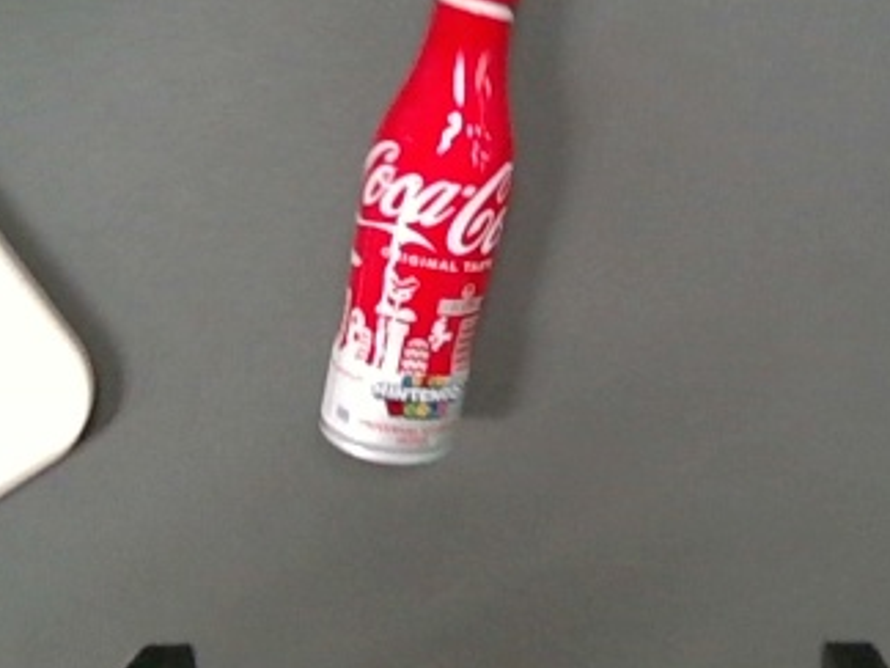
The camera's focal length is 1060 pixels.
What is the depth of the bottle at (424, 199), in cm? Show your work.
Physical size ≈ 5.0 cm
Endpoints: (362, 189), (503, 213)
Size in the image = √((503 − 362)² + (213 − 189)²) = 143 px
Distance = focal length × physical size ÷ size in the image = 1060 × 5.0 ÷ 143 = 37.1 cm
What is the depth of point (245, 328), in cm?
42.7
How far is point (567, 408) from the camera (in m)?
0.43
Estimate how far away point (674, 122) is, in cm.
40.2
